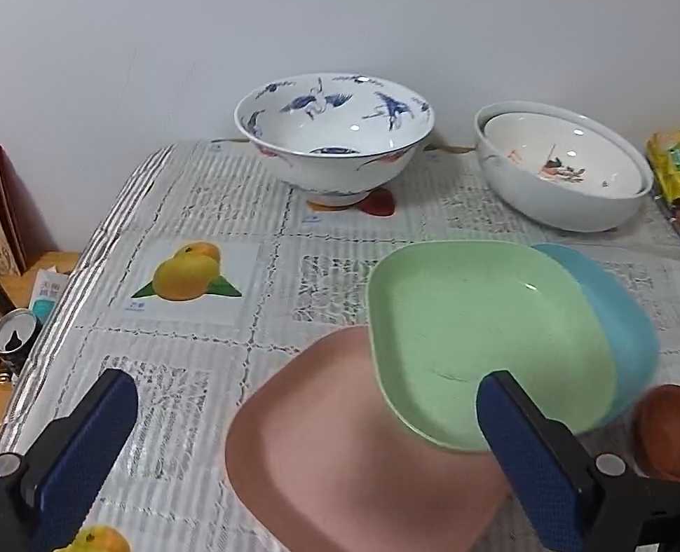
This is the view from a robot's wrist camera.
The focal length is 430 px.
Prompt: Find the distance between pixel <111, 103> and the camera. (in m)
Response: Approximately 0.452 m.

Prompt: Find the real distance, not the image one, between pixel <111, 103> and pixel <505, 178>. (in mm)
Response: Approximately 458 mm.

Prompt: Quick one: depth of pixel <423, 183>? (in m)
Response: It's roughly 0.429 m from the lens.

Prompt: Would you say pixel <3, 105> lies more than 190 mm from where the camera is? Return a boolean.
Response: True

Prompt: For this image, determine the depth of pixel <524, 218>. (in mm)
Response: I'd estimate 394 mm.

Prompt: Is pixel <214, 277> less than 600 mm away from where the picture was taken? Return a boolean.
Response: True

